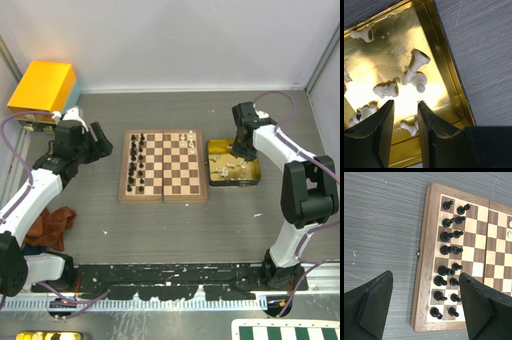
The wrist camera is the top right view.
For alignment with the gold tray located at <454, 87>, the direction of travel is right.
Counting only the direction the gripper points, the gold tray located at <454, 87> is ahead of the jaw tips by 44 mm.
